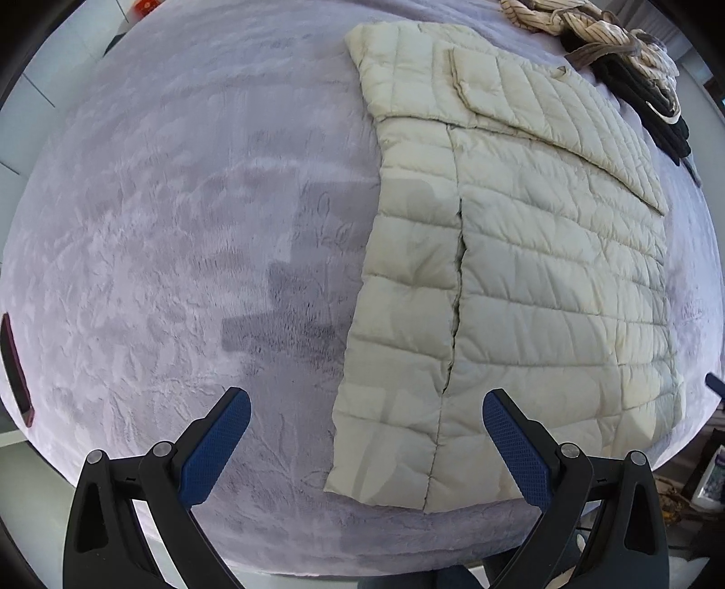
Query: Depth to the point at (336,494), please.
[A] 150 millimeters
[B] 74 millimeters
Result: A
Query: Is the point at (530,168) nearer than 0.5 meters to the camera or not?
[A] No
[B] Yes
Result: B
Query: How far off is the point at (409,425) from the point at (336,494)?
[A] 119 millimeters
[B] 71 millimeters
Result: B
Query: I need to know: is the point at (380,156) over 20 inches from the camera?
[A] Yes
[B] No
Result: B
